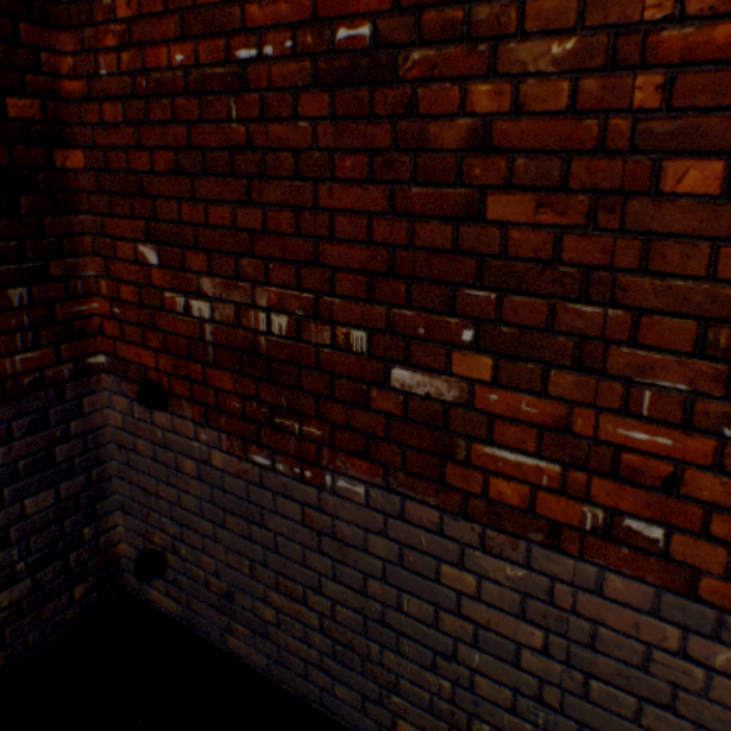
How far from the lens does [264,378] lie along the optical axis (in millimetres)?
2242

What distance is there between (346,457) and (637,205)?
1342 millimetres

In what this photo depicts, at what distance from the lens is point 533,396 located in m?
1.60

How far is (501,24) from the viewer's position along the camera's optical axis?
4.40 feet

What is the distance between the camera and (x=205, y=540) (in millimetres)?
2782

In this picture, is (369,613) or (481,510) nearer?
(481,510)

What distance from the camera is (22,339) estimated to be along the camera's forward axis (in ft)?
8.36

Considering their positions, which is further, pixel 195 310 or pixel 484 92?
pixel 195 310

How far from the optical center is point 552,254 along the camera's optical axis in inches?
56.9

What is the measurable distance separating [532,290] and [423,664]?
1.51 metres

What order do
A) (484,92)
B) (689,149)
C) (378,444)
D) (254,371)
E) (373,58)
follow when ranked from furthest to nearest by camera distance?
(254,371) > (378,444) > (373,58) > (484,92) > (689,149)

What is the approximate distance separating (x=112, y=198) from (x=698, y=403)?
245 cm

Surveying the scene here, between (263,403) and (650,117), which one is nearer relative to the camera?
(650,117)

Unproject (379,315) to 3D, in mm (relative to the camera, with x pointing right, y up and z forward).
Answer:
(55, 176, 1835)

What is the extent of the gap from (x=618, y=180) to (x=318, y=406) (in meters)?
1.32

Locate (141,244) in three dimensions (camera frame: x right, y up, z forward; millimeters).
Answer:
(-984, 549, 2459)

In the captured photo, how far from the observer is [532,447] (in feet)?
5.42

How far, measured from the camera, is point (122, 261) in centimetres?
257

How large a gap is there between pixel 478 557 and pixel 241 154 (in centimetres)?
166

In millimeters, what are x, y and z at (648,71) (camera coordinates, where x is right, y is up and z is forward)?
(684, 708, 1184)

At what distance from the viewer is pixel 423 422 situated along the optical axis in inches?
73.1

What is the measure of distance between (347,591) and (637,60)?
2.11 meters

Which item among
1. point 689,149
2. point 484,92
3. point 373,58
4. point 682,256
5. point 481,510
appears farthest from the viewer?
point 481,510
